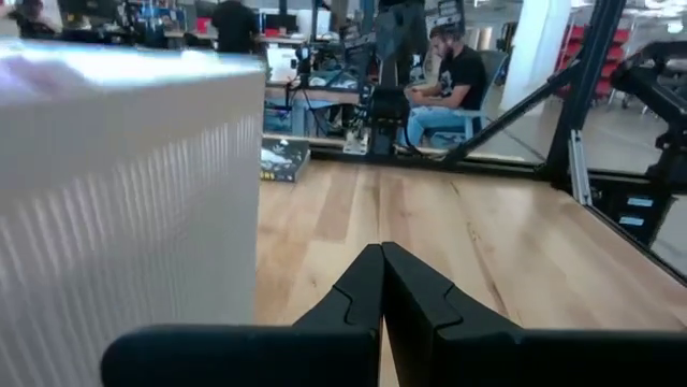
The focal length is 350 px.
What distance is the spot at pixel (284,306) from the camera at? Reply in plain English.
From the look of it, the spot at pixel (284,306) is 34.4 cm from the camera.
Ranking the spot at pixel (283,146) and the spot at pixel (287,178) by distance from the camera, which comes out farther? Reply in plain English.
Comparing how far the spot at pixel (283,146) and the spot at pixel (287,178) are from the camera, the farther is the spot at pixel (283,146).
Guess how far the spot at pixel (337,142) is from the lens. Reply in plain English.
The distance from the camera to the spot at pixel (337,142) is 84.3 cm.
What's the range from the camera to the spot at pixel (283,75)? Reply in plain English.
The spot at pixel (283,75) is at a depth of 247.3 cm.
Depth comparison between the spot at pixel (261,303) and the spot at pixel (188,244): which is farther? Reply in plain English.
Comparing the spot at pixel (261,303) with the spot at pixel (188,244), the object at greater depth is the spot at pixel (261,303).
